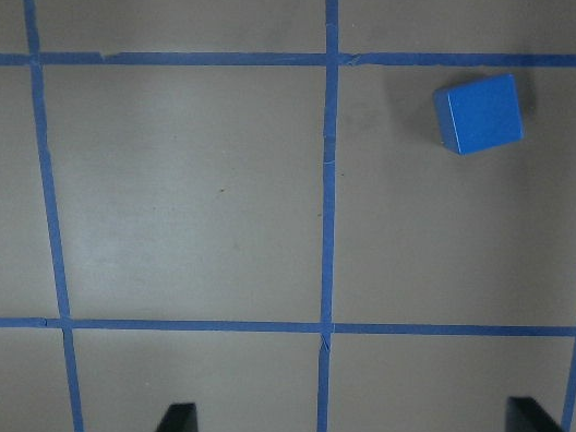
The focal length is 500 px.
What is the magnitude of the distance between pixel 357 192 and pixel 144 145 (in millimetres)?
189

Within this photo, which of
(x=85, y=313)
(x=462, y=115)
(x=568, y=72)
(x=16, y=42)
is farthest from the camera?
(x=85, y=313)

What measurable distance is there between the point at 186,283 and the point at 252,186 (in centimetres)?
11.2

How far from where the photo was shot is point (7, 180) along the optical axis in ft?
1.512

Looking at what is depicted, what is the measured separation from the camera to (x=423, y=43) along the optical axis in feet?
1.337

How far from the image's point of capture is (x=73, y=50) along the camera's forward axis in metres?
0.430

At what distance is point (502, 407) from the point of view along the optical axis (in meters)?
0.482

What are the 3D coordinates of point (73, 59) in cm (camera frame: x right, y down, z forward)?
(-17.8, -13.0, 43.1)

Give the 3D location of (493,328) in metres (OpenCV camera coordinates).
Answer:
(0.193, 0.106, 0.462)

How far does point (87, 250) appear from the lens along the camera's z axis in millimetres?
471

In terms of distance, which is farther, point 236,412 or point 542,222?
point 236,412

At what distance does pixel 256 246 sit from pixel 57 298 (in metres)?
0.197

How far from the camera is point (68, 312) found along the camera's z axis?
48.8 centimetres

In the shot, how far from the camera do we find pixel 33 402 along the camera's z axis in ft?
1.688

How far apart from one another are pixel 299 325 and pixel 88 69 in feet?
0.952

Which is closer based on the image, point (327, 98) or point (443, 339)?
point (327, 98)

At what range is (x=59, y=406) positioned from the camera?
0.514m

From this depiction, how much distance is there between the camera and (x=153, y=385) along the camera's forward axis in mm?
501

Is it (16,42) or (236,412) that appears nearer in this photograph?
(16,42)

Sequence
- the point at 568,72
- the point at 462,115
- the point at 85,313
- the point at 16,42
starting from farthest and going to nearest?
the point at 85,313
the point at 16,42
the point at 568,72
the point at 462,115

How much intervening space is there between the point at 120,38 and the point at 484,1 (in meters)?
0.296

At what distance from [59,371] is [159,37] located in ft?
1.090

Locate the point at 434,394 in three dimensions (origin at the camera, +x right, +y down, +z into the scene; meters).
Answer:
(0.143, 0.175, 0.483)
